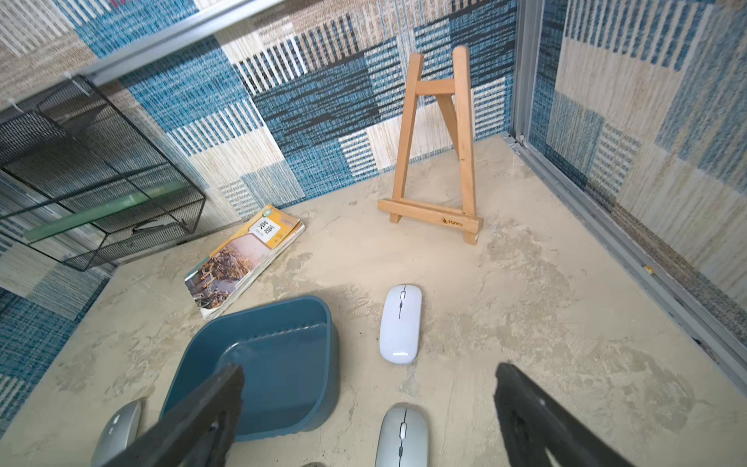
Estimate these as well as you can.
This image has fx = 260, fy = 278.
How far does the hand need to go straight ahead to be even with the white mouse?
Answer:
Around 20.6 cm forward.
How far do I shift left or right to line up with the white mouse?
Answer:
Close to 3.8 cm to the right.
